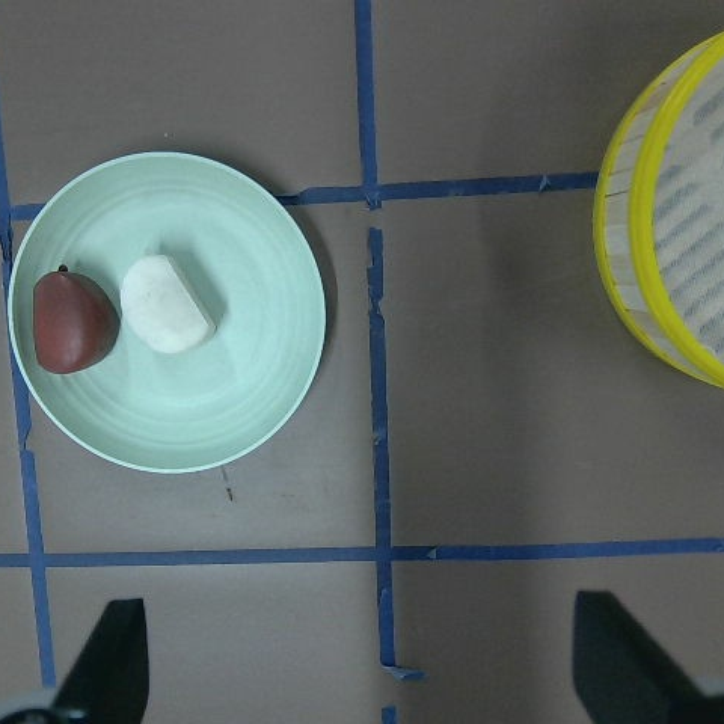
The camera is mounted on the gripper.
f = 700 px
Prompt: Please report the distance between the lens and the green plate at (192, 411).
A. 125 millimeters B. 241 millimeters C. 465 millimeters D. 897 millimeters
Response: C. 465 millimeters

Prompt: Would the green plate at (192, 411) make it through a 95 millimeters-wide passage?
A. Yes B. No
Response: B. No

